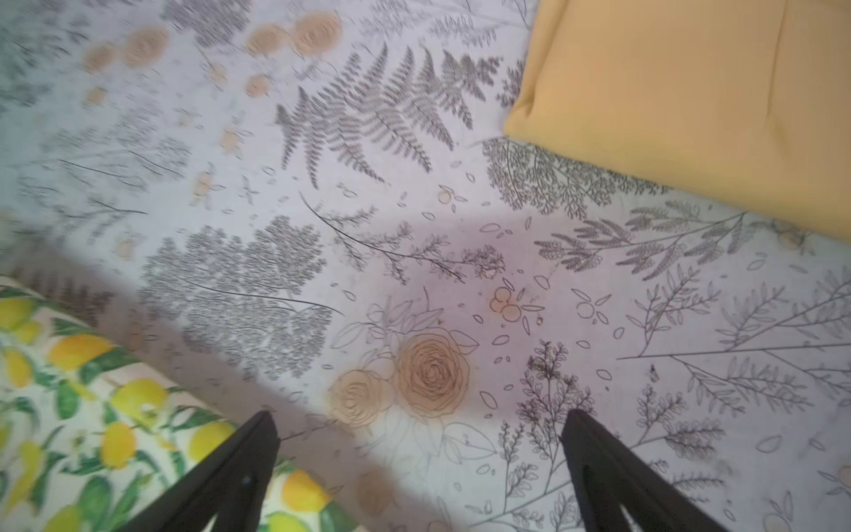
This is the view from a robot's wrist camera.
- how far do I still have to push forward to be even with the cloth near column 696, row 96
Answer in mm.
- About 105 millimeters.
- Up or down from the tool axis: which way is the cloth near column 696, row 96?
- It's up in the gripper's frame.
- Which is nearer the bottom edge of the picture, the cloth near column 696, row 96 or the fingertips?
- The fingertips are closer to the bottom edge than the cloth near column 696, row 96.
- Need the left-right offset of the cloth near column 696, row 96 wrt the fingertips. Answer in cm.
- Estimate: 14 centimeters right.
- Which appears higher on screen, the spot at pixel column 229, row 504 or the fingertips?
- In the photo, the fingertips appear higher than the spot at pixel column 229, row 504.
